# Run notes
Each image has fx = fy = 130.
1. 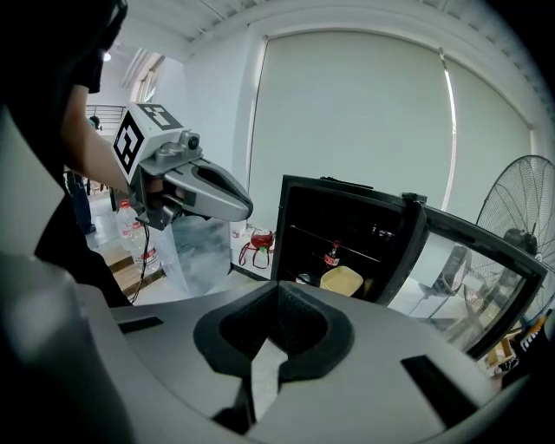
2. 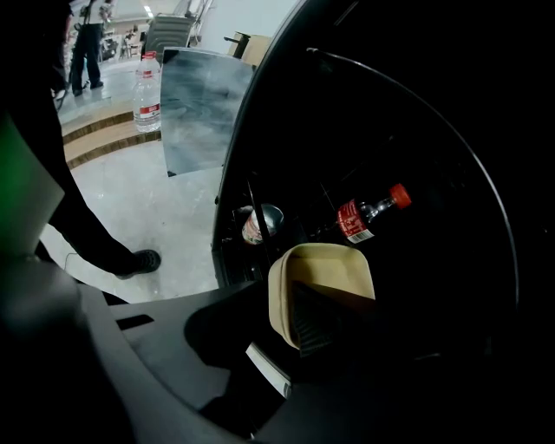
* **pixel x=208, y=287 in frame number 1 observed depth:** 42.0 inches
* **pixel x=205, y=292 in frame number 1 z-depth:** 40.9 inches
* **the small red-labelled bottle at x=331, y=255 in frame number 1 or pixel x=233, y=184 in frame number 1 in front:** pixel x=233, y=184 in frame number 1
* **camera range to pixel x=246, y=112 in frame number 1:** 38.2 inches
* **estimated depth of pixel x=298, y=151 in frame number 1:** 38.9 inches
